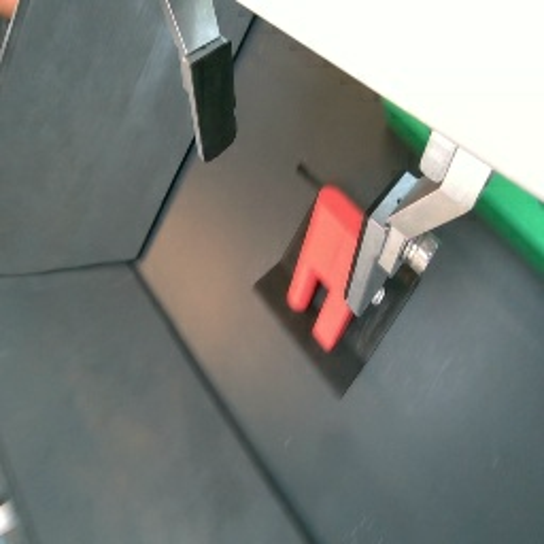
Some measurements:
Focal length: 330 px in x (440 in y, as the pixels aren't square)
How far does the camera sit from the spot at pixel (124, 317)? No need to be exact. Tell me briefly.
Somewhere near 43cm.
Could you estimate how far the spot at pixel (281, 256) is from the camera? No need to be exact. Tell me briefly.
Its depth is about 37cm.
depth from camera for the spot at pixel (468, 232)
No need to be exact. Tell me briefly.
I'd estimate 29cm.
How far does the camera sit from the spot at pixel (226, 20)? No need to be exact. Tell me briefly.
Its depth is about 38cm.
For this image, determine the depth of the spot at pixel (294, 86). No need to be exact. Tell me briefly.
Depth: 37cm.
